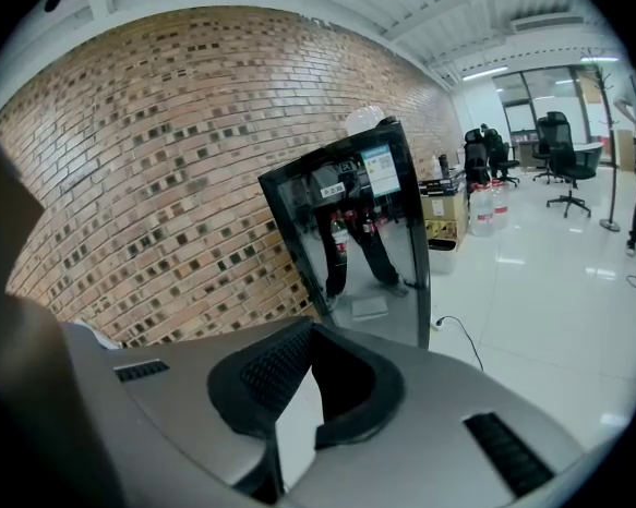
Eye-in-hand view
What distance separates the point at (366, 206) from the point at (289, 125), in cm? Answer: ~70.9 cm
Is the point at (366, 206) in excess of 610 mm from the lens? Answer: no
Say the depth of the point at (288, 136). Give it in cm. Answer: ~73.0 cm
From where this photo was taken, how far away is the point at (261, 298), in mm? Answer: ~802 mm
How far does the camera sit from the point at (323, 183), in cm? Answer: ~37.8 cm
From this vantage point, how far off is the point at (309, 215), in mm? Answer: ~426 mm
